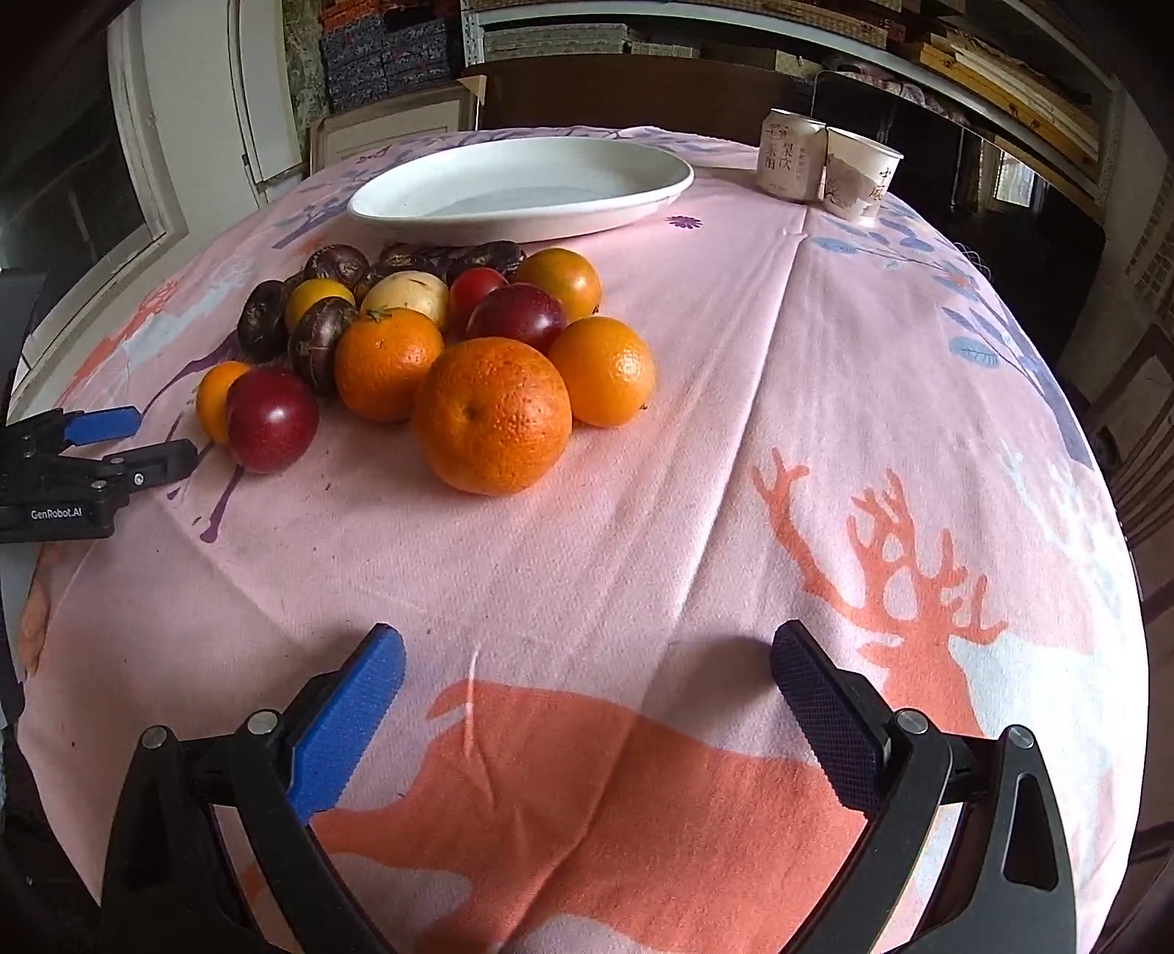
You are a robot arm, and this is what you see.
which one closer to camera, the white plate or the pink tablecloth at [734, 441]?
the pink tablecloth
Teleop here, how wide is the large orange so I can set the jaws? Round it.
2 inches
I need to know which is nearer the camera, the large orange or the can.
the large orange
